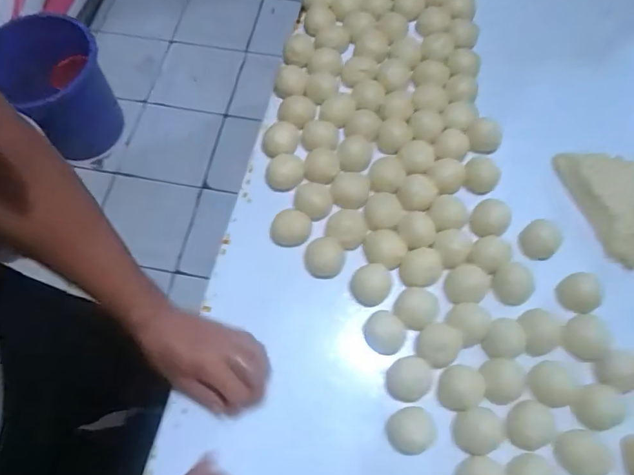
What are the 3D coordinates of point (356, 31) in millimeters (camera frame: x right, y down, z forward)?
(60, -317, 690)

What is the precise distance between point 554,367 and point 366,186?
309mm

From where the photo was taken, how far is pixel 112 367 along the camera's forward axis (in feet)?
2.103

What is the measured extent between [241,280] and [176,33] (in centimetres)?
161.7

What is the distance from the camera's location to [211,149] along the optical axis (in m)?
1.647

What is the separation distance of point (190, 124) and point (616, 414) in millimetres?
1552

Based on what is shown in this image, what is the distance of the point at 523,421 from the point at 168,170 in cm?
138.6

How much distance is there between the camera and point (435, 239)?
562mm

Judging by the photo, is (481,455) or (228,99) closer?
(481,455)

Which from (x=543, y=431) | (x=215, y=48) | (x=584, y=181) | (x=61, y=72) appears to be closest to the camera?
(x=543, y=431)

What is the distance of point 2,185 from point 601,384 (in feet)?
1.970

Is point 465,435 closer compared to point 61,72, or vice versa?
point 465,435

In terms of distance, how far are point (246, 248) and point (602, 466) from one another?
1.499 ft

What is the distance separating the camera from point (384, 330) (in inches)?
20.12

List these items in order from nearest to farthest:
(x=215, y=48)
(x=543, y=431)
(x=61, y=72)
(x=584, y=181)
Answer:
(x=543, y=431)
(x=584, y=181)
(x=61, y=72)
(x=215, y=48)

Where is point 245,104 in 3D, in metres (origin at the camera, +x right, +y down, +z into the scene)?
(-0.270, -0.503, 1.685)

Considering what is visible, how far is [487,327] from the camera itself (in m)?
0.518

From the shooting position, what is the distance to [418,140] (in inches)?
24.20

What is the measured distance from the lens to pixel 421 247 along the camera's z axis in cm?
55.1

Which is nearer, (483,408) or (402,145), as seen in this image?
(483,408)

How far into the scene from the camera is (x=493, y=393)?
49.1 cm

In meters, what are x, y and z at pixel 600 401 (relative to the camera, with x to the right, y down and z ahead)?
(0.303, 0.176, 0.477)

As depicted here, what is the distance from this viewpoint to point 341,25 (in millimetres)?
700
